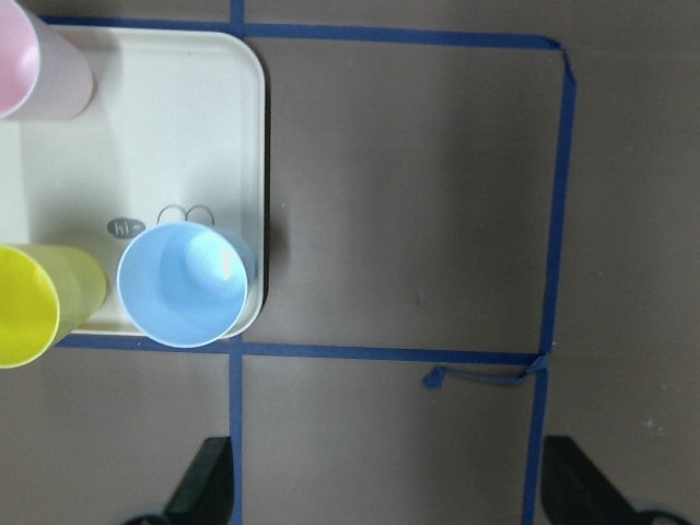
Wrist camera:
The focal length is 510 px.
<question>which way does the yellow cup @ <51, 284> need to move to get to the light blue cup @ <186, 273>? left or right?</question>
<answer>right</answer>
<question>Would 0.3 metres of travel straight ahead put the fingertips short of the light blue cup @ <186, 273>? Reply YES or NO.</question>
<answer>NO</answer>
